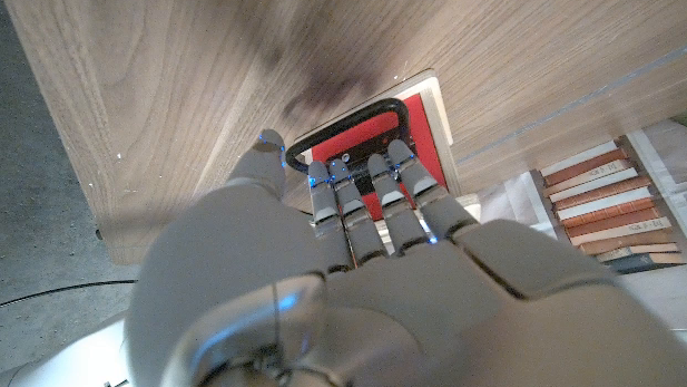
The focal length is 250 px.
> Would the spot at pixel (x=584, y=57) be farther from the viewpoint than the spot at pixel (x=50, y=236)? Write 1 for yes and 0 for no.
0
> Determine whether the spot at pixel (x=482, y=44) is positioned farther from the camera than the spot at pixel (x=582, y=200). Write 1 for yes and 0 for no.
0
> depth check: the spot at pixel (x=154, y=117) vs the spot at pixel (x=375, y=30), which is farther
the spot at pixel (x=154, y=117)
